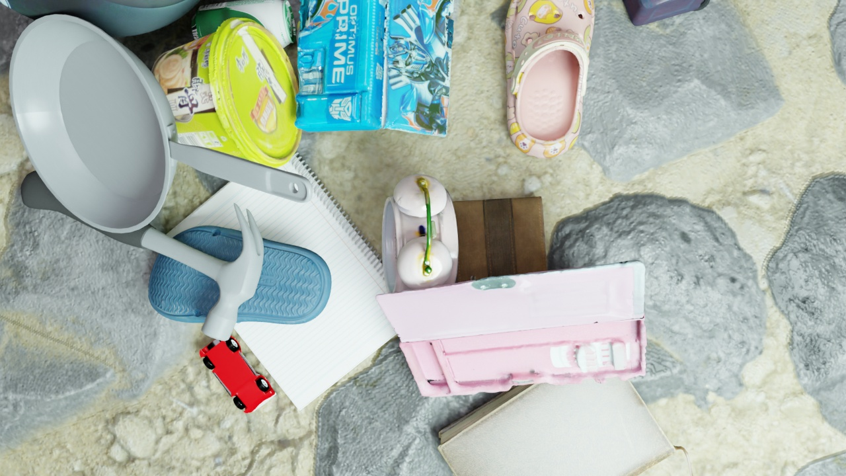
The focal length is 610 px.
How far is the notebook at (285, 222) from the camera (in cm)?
66.8
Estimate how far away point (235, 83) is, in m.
0.56
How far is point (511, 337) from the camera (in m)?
0.55
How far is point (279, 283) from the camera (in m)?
0.61
